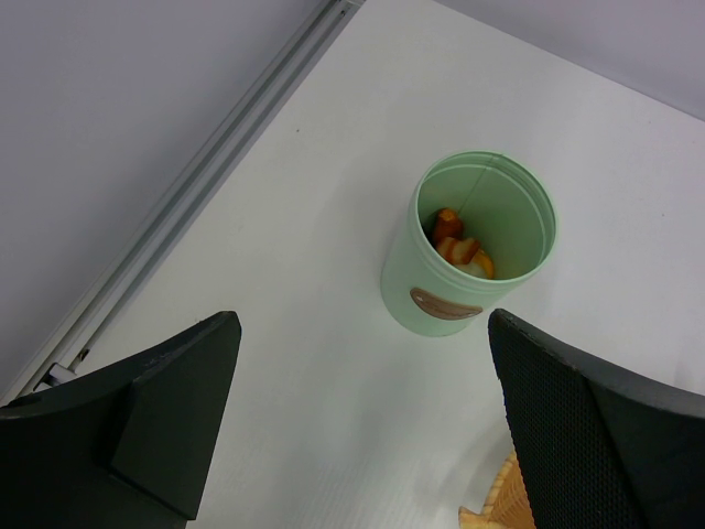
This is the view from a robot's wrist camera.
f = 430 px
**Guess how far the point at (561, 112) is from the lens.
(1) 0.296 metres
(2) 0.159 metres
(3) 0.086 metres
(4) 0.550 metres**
4

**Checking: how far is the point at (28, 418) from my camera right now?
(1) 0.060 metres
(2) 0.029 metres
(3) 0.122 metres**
1

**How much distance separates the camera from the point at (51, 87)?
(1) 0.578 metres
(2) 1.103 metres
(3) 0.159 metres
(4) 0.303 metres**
4

